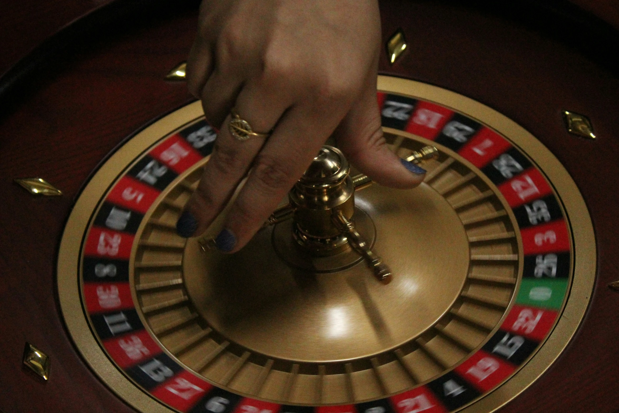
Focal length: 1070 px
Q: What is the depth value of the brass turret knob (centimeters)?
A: approximately 64.6 cm
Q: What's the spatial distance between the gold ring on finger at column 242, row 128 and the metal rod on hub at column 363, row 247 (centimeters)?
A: approximately 11.9 cm
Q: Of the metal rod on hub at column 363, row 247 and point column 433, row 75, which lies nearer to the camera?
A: the metal rod on hub at column 363, row 247
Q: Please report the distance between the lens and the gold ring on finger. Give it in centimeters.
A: approximately 56.7 cm
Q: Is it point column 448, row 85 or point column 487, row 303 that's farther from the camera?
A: point column 448, row 85
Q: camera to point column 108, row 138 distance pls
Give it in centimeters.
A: approximately 73.0 cm
